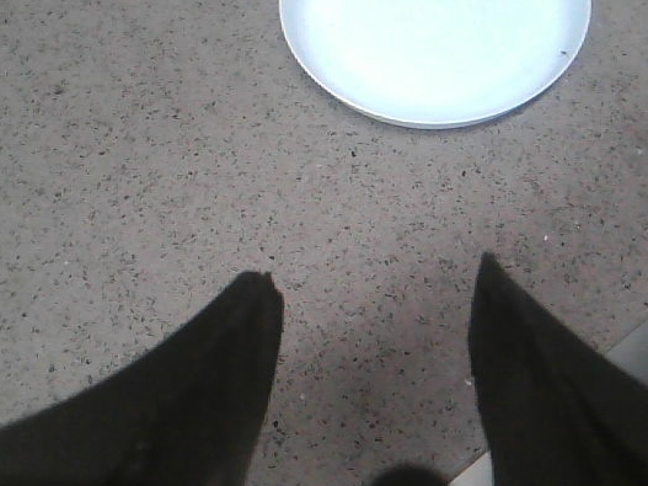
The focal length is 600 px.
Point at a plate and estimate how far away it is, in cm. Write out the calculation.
Location: (437, 19)
Edges: (280, 18), (589, 18)
Span in the image = 589 - 280 = 309 px
Physical span: about 18.0 cm
Distance = focal length * physical span / span in the image = 600 * 18.0 / 309 = 35.0 cm
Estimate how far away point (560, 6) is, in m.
0.366
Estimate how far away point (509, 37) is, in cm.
36.2
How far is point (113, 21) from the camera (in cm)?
38.7
